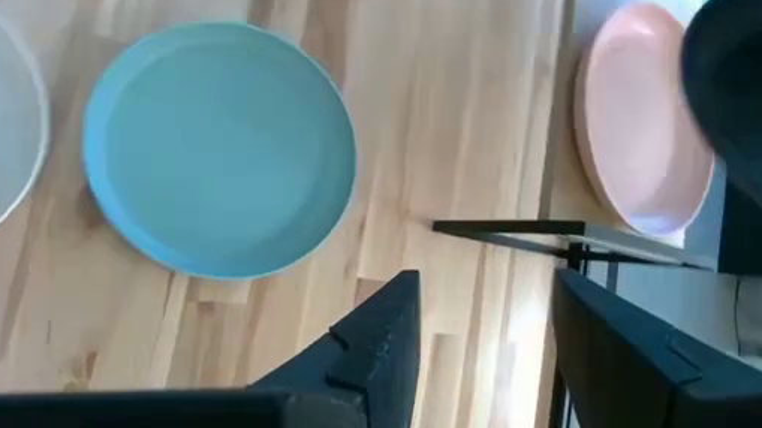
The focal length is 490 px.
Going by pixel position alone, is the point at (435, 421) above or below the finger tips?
below

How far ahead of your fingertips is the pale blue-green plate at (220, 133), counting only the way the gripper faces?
around 25.9 centimetres

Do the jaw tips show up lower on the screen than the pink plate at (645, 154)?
yes

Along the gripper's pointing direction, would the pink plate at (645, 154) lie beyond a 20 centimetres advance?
yes

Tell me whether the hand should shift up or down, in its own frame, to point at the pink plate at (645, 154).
down

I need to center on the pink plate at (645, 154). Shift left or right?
right

